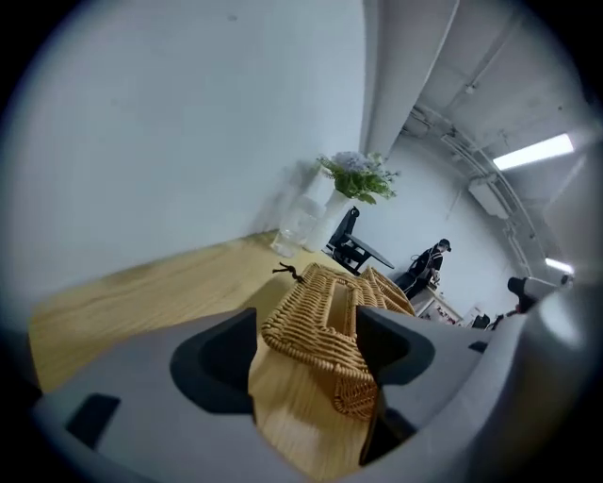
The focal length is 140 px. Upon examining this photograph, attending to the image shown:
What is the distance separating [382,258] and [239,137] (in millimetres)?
1985

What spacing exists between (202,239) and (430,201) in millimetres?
3411

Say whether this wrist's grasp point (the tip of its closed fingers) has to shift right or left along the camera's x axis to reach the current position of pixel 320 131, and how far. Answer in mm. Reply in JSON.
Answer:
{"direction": "right", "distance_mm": 31}

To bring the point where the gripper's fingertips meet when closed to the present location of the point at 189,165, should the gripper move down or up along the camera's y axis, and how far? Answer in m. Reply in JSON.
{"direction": "up", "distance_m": 0.132}

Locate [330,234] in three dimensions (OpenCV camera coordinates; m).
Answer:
(0.079, -0.014, 0.434)

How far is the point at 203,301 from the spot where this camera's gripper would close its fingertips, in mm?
134

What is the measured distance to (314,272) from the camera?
0.22 m

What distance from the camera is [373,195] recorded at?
256.3 cm

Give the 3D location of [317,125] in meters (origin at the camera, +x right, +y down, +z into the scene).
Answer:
(0.030, -0.257, 0.271)

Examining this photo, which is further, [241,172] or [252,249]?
[252,249]

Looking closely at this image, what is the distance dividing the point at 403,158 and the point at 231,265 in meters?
3.35

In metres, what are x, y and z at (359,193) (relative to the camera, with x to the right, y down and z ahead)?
(0.158, -0.130, 0.384)

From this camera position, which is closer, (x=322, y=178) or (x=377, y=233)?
(x=322, y=178)

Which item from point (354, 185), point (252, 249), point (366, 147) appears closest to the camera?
point (252, 249)

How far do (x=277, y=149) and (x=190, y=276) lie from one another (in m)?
0.24

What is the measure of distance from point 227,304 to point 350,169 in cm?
34.9

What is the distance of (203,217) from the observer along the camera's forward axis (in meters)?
0.18

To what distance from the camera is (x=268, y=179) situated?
259mm

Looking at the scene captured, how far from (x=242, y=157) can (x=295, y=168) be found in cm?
16.4

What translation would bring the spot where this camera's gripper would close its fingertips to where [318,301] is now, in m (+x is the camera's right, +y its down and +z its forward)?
(0.008, 0.018, 0.044)

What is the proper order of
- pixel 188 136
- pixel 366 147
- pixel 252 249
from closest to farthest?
1. pixel 188 136
2. pixel 252 249
3. pixel 366 147

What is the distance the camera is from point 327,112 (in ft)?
0.86

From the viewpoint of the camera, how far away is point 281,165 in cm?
26.3

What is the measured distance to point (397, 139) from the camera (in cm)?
220.8

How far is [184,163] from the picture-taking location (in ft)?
0.36

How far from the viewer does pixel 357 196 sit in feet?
1.31
